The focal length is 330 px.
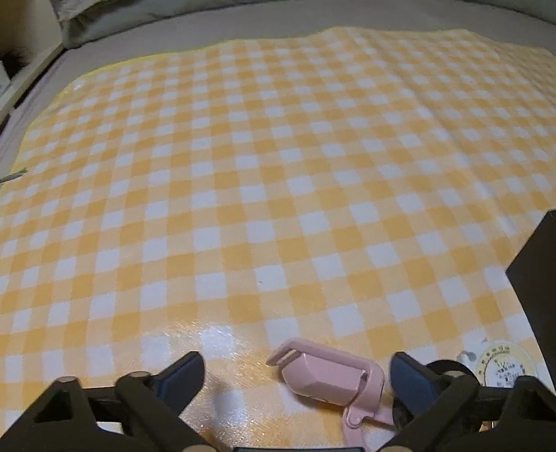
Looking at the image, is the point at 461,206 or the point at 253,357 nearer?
the point at 253,357

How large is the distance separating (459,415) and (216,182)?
9.74 inches

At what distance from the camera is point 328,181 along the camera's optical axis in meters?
0.272

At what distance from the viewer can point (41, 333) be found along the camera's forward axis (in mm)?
187

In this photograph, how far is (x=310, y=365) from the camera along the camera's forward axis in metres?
0.141

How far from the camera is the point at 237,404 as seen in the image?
160mm

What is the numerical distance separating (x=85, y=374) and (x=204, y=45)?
502mm

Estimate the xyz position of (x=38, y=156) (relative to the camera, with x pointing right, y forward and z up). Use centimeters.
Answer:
(-29.2, 32.7, 9.8)

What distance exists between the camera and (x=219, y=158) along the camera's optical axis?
297 millimetres

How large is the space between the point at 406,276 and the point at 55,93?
1.910 feet

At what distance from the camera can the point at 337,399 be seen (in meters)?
0.141

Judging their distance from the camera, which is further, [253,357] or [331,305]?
[331,305]

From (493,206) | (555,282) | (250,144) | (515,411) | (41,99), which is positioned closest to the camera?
(515,411)

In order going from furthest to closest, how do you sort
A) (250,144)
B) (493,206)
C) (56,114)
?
(56,114) → (250,144) → (493,206)

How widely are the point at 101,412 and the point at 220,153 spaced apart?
0.252 m

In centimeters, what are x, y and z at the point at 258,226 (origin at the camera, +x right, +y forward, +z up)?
(-1.4, 24.6, 0.0)

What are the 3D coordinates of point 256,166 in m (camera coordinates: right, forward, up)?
(-0.019, 0.288, 0.052)

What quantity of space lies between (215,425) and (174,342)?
0.184 ft

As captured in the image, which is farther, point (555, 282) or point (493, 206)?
point (493, 206)

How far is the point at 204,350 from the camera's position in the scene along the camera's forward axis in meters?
0.181

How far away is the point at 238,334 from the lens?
0.618 ft

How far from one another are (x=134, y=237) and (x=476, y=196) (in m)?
0.279

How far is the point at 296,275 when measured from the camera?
0.218m
